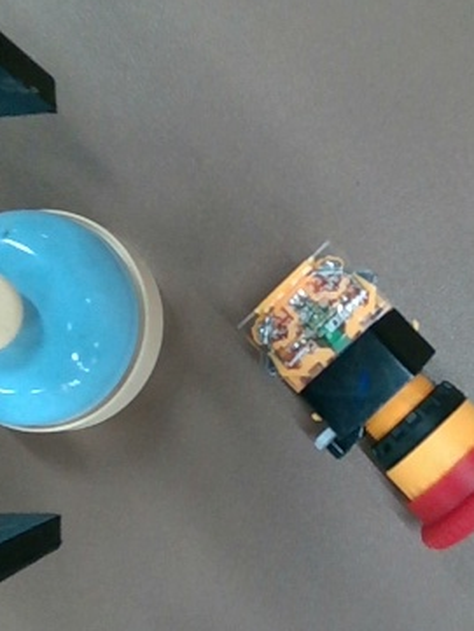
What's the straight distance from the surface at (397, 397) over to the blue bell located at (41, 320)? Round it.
Around 9 centimeters.
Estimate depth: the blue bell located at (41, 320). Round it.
Around 17 centimeters.
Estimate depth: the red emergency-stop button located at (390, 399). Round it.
Around 16 centimeters.
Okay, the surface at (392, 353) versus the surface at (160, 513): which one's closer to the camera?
The surface at (392, 353).
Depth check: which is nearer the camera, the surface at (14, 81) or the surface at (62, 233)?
The surface at (14, 81).
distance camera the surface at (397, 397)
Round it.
Around 16 centimeters.
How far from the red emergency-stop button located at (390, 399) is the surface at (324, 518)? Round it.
Around 5 centimeters.
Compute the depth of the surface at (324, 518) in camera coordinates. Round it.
Around 19 centimeters.
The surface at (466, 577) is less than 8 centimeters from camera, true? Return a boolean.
False
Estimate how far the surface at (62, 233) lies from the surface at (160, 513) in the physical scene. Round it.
Around 8 centimeters.
